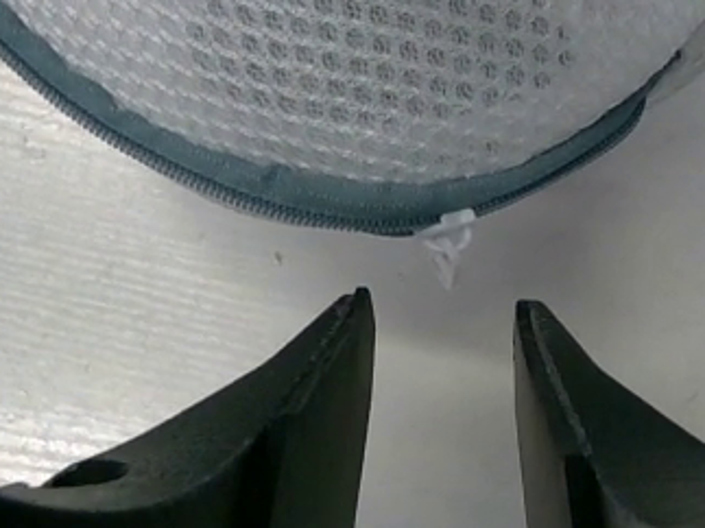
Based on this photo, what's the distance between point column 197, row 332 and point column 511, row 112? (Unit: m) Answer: 0.149
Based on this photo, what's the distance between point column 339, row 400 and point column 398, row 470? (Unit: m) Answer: 0.143
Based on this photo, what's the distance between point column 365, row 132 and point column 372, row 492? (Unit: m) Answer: 0.150
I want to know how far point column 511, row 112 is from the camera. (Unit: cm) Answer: 13.7
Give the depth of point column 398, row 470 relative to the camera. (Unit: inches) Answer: 10.2
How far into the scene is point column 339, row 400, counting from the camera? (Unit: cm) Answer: 12.4
